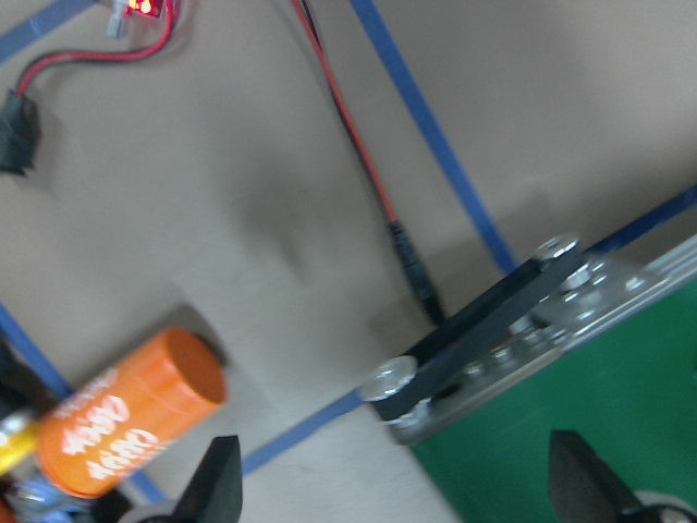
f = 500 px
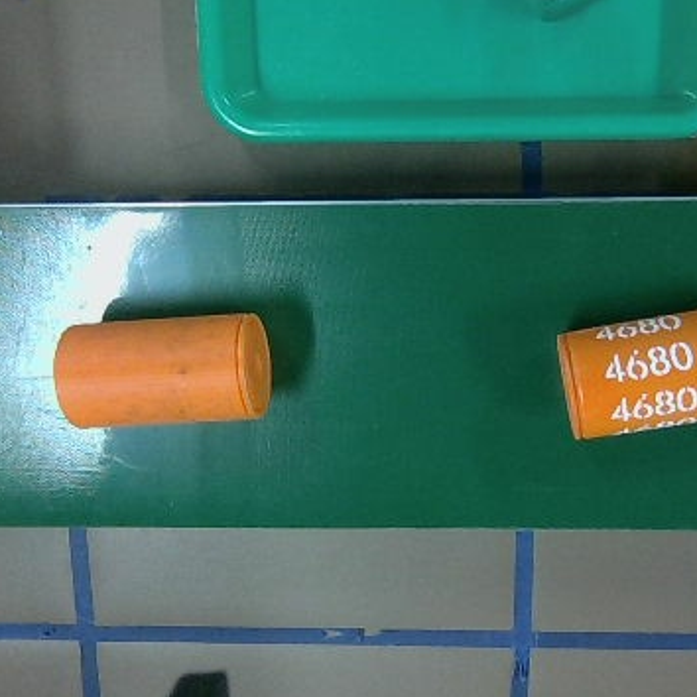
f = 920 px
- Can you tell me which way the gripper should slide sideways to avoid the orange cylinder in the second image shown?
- left
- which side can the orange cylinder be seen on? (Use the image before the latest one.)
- left
